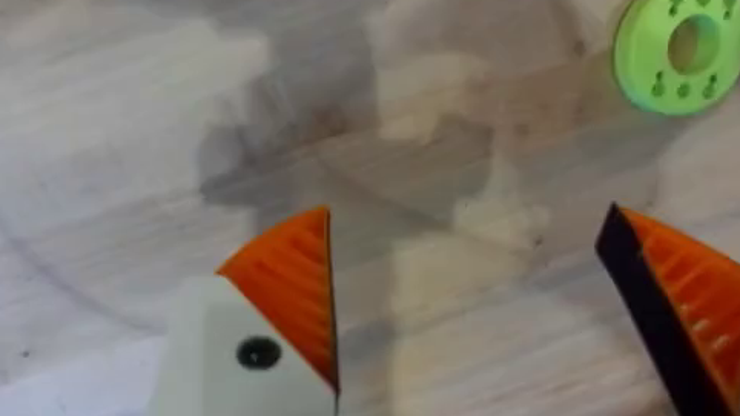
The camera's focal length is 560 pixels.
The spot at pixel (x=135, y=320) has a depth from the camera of 353mm.
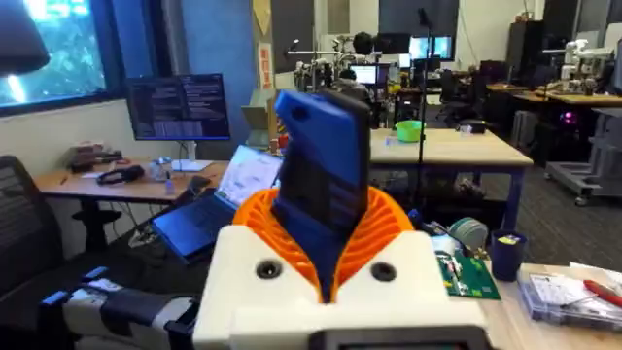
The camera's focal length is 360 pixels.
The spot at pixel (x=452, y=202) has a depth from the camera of 2428mm.
